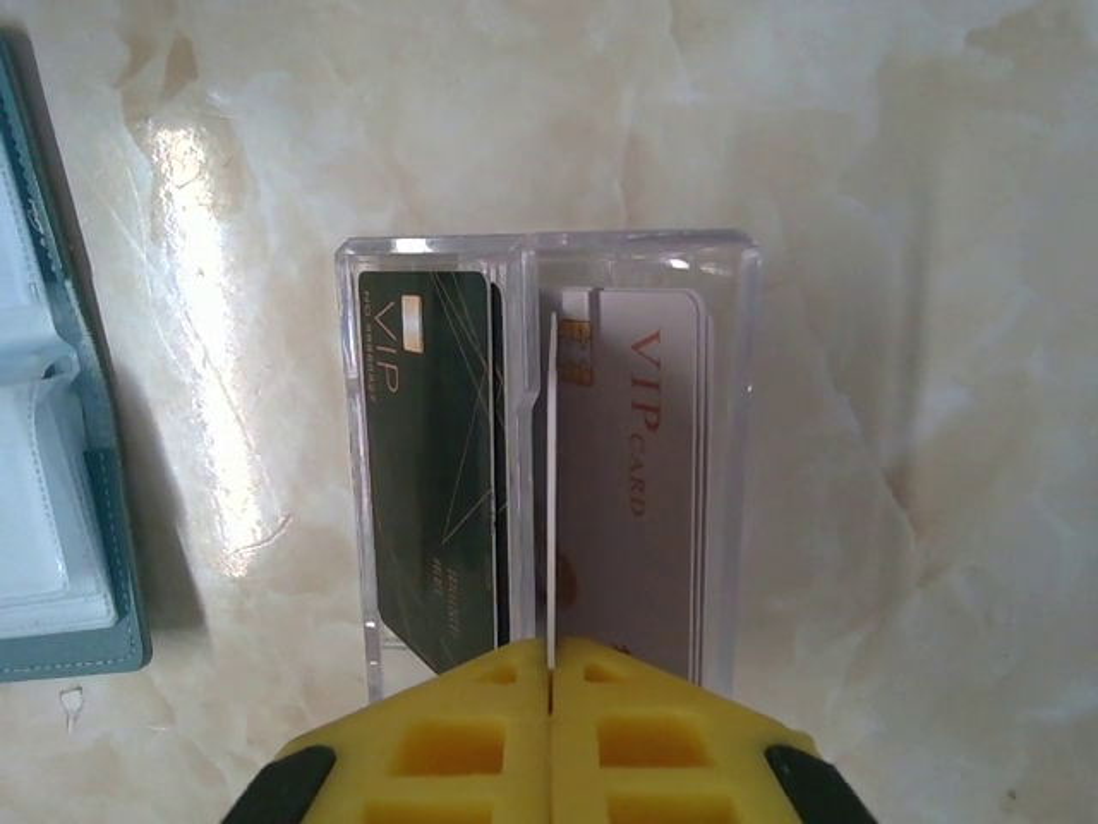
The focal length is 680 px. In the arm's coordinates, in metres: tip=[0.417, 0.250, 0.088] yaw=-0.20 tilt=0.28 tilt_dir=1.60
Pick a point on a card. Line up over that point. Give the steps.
Card: pixel (630, 342)
Going straight down, the gripper lands at: (563, 584)
Offset right in the picture ≈ 0.011 m
Offset up in the picture ≈ 0.044 m
Picture right, in the arm's axes = (cos(yaw), sin(yaw)) = (cos(-0.20), sin(-0.20)) = (0.980, -0.199)
Picture up, in the arm's axes = (-sin(yaw), cos(yaw)) = (0.199, 0.980)
Move = offset right · picture right + offset up · picture up = 0.011 · (0.980, -0.199) + 0.044 · (0.199, 0.980) = (0.020, 0.041) m
Goal = tip + move = (0.417, 0.250) + (0.020, 0.041) = (0.437, 0.291) m
Distance to move = √(0.020² + 0.041²) = 0.046 m
Lined up to begin with (within 0.02 m)? 0.046 ≥ 0.02, so no
